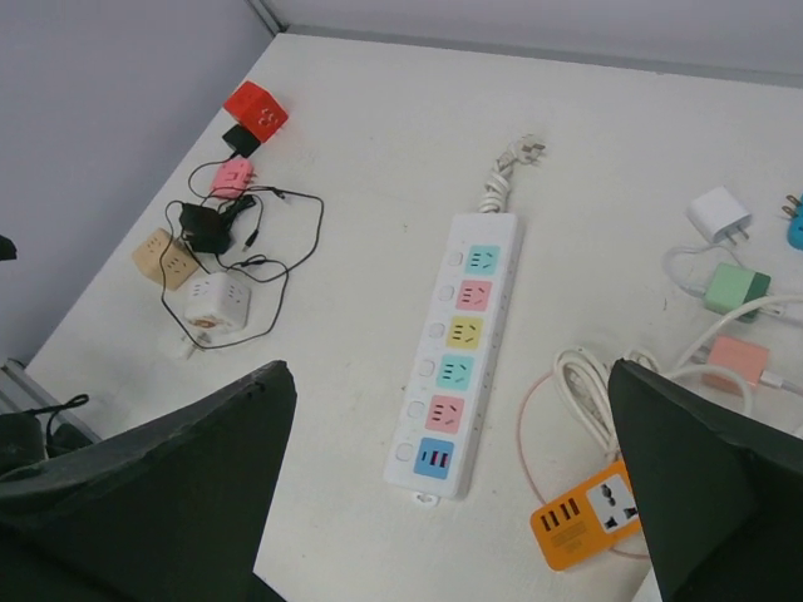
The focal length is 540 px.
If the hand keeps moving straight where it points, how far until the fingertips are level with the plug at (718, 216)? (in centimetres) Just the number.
30.9
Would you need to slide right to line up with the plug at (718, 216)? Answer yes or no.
Yes.
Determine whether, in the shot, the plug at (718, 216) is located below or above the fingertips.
Above.
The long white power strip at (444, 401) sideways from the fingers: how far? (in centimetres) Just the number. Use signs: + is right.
-1.2
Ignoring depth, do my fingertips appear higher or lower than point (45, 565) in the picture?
Higher.
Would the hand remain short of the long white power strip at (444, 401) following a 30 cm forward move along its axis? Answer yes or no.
No.
